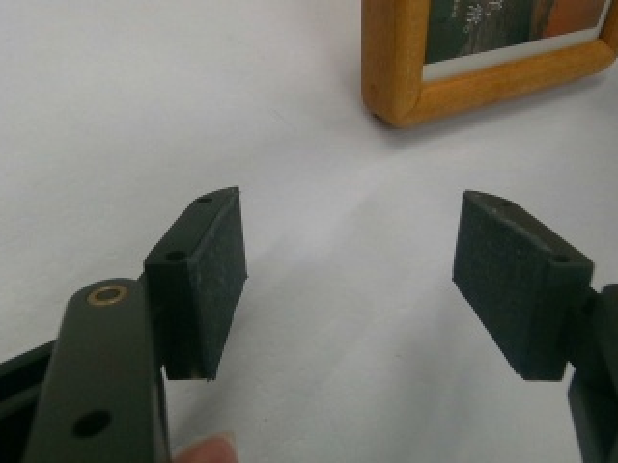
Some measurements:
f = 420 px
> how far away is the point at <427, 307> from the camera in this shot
About 12.5 cm from the camera.
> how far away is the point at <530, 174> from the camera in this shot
About 15.7 cm from the camera.
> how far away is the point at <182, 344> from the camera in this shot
About 7.3 cm from the camera.
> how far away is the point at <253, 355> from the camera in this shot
About 11.2 cm from the camera.
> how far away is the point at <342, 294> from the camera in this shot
About 12.4 cm from the camera.
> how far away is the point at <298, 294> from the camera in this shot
About 12.2 cm from the camera.
